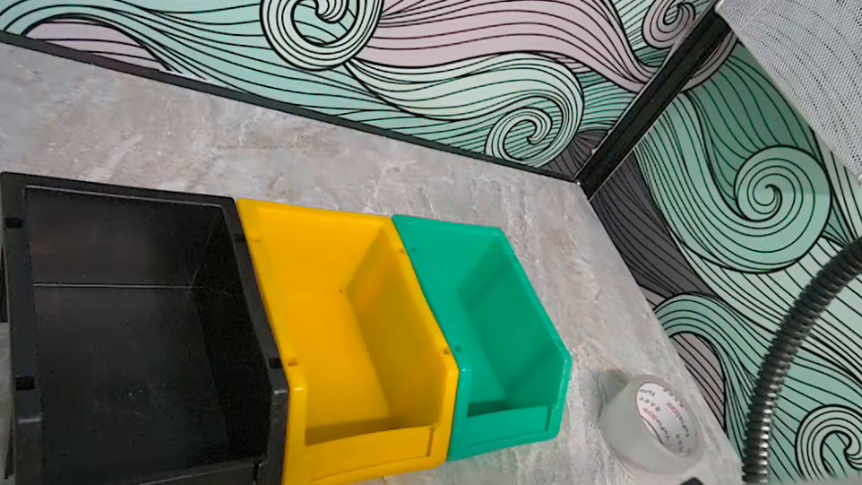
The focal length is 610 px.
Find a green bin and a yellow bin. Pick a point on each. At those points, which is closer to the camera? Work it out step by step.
Green bin: pixel (515, 365), depth ~ 54.1 cm
Yellow bin: pixel (372, 372), depth ~ 47.9 cm
Comparison: 47.9 < 54.1
Closer: yellow bin
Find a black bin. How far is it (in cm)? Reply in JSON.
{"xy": [151, 391], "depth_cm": 37.4}
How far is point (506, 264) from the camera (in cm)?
55.0
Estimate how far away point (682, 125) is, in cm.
86.5
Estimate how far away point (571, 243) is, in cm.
80.1
